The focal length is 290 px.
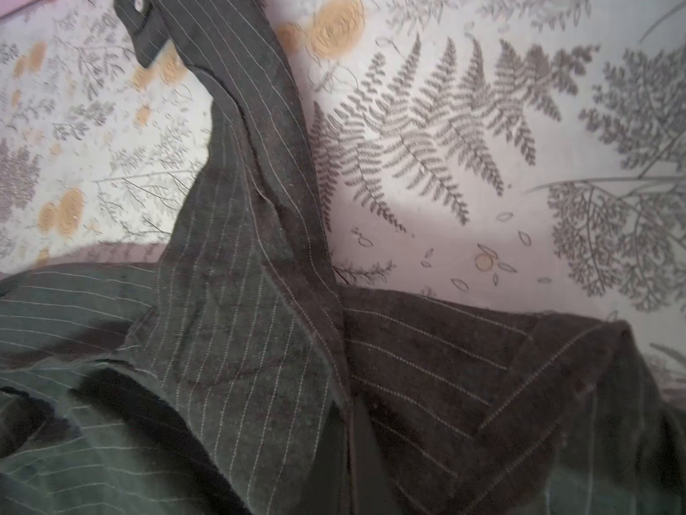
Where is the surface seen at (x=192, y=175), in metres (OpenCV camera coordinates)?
(-0.111, -0.057, 0.215)

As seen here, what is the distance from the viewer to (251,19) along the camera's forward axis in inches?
7.52

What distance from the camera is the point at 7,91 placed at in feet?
1.215

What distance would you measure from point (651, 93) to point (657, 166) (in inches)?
1.14

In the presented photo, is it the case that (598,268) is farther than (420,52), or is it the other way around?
(420,52)

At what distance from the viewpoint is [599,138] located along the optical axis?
11.8cm

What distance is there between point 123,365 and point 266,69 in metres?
0.199

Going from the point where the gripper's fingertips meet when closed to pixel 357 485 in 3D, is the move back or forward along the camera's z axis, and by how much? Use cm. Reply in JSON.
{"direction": "back", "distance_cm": 3.4}

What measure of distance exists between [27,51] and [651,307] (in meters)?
0.622

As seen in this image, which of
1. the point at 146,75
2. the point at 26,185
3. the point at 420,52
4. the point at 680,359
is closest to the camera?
the point at 680,359

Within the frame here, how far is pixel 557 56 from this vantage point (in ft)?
0.417

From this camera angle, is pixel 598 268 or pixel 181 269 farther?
pixel 181 269

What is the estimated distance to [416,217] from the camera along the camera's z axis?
5.74 inches

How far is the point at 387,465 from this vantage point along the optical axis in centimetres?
11.6

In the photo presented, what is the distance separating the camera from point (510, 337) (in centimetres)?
11.8

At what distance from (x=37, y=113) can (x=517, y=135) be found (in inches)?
18.94

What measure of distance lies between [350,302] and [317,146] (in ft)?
0.298

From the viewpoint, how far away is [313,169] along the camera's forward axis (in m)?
0.167

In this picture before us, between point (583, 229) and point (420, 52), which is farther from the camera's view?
point (420, 52)

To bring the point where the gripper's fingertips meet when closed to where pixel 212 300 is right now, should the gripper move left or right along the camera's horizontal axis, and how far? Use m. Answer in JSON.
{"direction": "left", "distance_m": 0.078}

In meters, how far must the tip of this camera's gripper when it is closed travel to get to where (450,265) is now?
0.080

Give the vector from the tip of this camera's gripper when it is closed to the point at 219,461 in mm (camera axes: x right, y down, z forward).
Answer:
(-54, 34, 32)

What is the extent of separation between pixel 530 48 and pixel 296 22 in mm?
144

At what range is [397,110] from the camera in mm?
156

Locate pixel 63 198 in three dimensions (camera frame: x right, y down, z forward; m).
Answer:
(-0.274, -0.055, 0.287)

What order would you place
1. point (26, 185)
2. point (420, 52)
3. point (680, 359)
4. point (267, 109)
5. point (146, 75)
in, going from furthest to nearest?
point (26, 185) > point (146, 75) > point (267, 109) > point (420, 52) > point (680, 359)

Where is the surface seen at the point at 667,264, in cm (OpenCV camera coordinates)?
(12.3, 0.2, 10.6)
